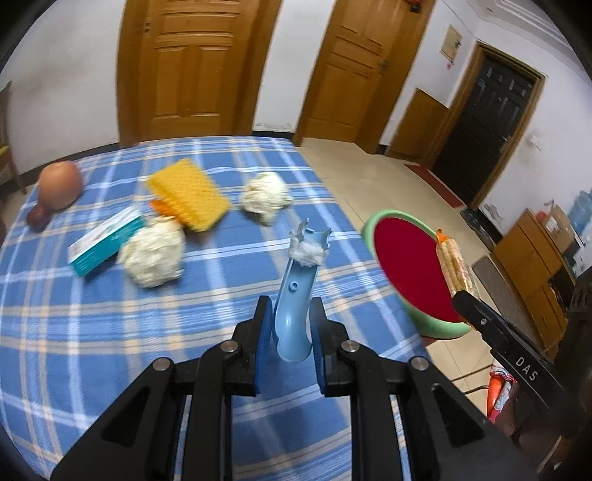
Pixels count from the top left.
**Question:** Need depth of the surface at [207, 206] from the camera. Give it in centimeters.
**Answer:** 20.8 cm.

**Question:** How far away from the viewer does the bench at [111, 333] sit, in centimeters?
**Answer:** 13.3 cm.

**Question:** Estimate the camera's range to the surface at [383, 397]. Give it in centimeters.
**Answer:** 5.0 cm.

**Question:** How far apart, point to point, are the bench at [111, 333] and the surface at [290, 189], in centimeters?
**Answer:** 27.8 cm.

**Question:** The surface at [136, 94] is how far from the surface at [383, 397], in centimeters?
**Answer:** 185.4 cm.

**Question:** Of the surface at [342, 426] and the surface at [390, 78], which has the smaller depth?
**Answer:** The surface at [342, 426].

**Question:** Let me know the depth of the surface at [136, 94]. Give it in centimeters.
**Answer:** 104.0 cm.

